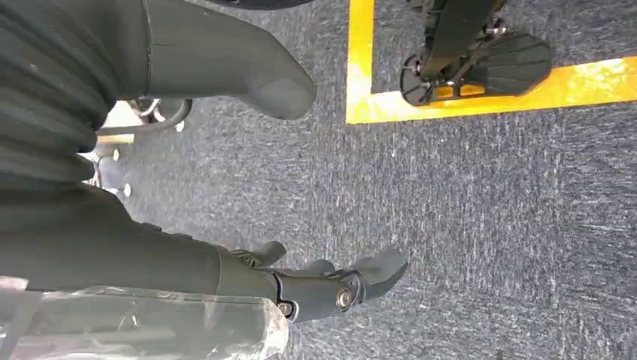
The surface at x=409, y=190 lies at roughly 58.6 centimetres from the camera.
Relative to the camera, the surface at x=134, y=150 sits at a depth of 123.9 centimetres.
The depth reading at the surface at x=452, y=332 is 53.7 centimetres.
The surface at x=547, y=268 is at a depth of 45.9 centimetres.
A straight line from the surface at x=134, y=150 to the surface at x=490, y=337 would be 127.6 centimetres long.
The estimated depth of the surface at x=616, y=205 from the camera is 41.6 centimetres.
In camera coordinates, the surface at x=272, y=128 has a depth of 80.0 centimetres.
